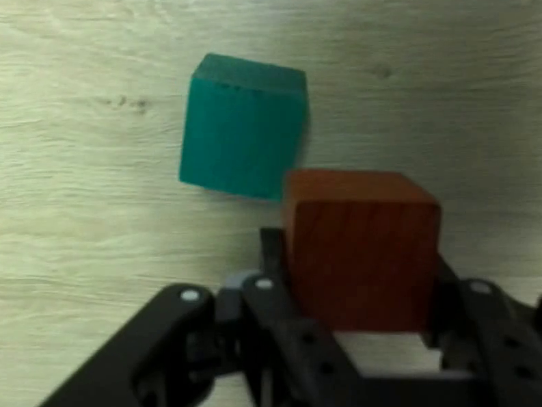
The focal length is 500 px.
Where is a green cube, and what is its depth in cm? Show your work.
Position in the image: (247, 94)
Opposite edges: (186, 116), (300, 138)
Apparent size = sqrt((300 - 186)^2 + (138 - 116)^2) = 116 px
Real size: about 5.0 cm
Depth = focal length * real size / apparent size = 500 * 5.0 / 116 = 21.6 cm
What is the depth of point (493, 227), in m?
0.29
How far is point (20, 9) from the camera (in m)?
0.25
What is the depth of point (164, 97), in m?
0.27
